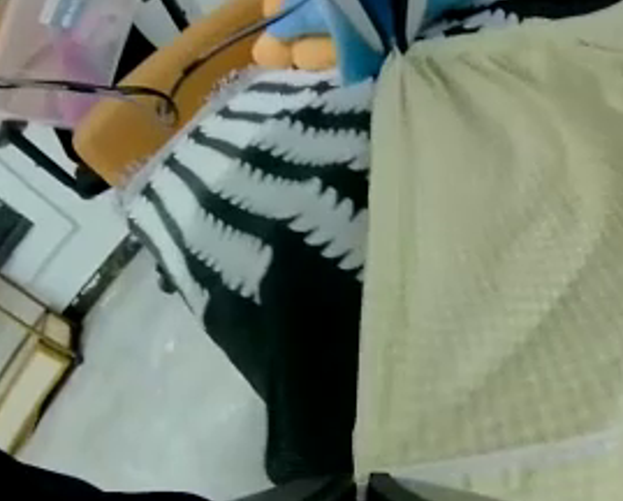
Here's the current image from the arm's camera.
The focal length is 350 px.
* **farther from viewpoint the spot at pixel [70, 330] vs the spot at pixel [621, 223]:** spot at pixel [70, 330]
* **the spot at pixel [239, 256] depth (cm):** 29.7
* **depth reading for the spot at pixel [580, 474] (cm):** 9.1
